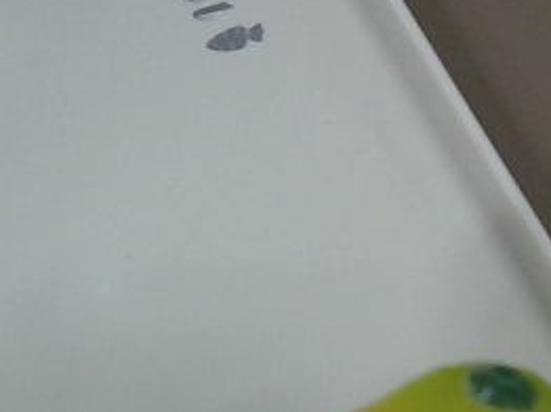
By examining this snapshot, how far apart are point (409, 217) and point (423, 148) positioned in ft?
0.059

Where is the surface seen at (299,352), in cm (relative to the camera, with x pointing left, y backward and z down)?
(-0.6, -24.6, 3.7)

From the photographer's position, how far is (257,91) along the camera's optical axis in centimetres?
26.3

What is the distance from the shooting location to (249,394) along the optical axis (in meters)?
0.250

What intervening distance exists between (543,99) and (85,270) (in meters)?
0.133

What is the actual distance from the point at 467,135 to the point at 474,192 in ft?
0.051

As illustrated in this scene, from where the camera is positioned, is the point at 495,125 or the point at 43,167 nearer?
the point at 495,125

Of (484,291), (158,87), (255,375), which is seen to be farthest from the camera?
(158,87)

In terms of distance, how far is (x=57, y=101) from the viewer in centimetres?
29.1

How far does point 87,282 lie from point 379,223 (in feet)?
0.283

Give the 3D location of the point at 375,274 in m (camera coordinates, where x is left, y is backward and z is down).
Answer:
(-0.025, -0.241, 0.017)

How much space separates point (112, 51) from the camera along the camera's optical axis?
28.5 centimetres

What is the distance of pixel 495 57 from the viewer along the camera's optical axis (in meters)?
0.239

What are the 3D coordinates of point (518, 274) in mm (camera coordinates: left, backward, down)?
(-57, -226, 16)

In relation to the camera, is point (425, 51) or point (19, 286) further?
point (19, 286)

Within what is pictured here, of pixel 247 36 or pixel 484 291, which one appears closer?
pixel 484 291

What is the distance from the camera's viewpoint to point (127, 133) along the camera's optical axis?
278 mm

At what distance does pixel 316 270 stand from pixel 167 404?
0.054 m

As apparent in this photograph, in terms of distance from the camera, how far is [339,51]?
0.838ft

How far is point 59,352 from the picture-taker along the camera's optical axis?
0.904 feet

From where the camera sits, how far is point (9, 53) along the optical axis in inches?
11.86

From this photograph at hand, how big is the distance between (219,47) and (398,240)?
76 millimetres

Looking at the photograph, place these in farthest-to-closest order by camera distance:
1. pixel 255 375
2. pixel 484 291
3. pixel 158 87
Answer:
pixel 158 87, pixel 255 375, pixel 484 291
